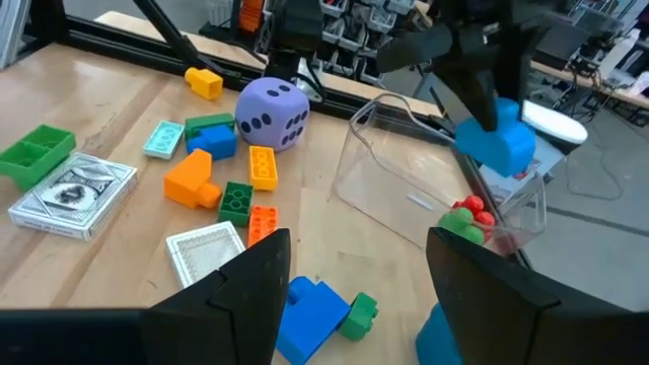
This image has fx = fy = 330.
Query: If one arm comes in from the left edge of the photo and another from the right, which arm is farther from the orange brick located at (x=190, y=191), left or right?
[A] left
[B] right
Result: [B]
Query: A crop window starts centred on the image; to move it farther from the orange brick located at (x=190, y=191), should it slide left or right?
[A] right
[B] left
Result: [A]
